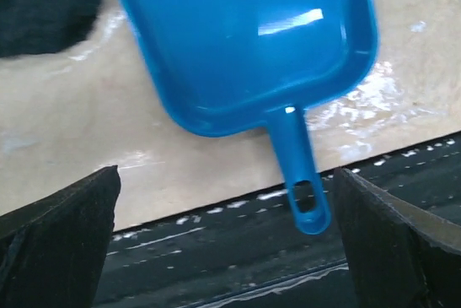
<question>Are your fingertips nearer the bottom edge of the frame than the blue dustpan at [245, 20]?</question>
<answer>Yes.</answer>
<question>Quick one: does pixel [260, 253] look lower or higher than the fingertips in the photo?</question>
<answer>Lower.</answer>
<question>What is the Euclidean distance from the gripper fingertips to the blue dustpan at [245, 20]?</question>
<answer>Approx. 0.091 meters.</answer>
